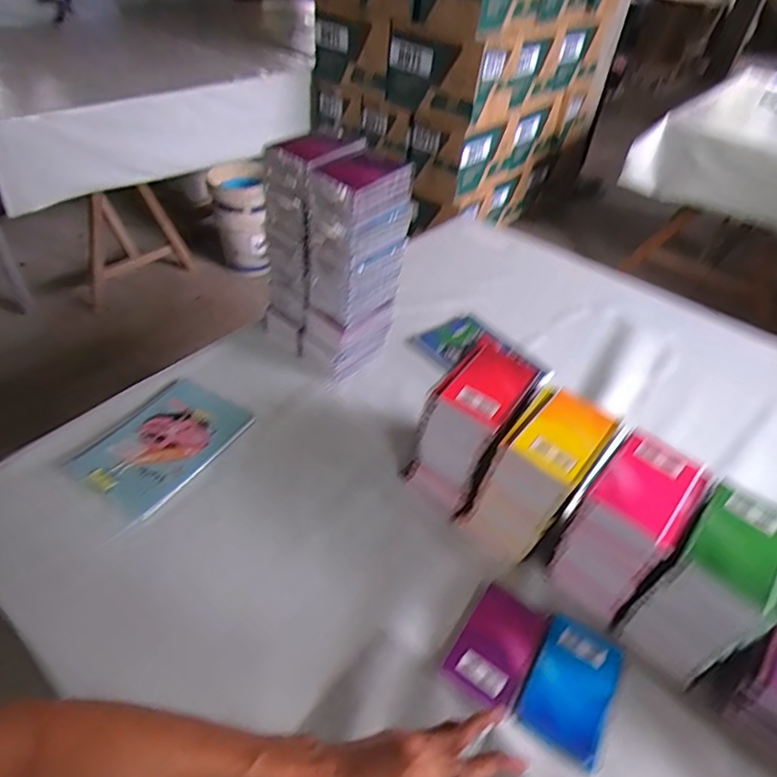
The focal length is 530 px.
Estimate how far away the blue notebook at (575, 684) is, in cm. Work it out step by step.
Edges: (598, 633), (550, 746)
True size: about 13.8 cm
Apparent size = sqrt((598 - 550)^2 + (746 - 633)^2) = 123 px
Depth = focal length * true size / apparent size = 530 * 13.8 / 123 = 59.5 cm
